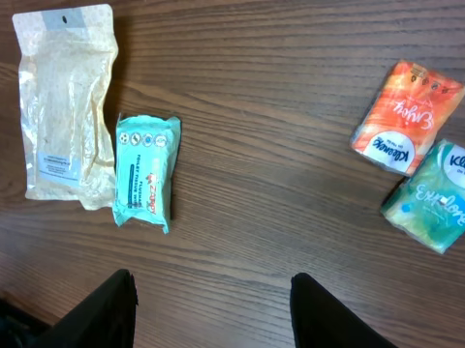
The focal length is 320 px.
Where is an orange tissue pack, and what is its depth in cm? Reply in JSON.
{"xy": [420, 96], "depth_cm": 23.0}
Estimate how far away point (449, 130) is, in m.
0.250
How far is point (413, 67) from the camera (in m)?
0.230
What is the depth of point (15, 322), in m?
0.458
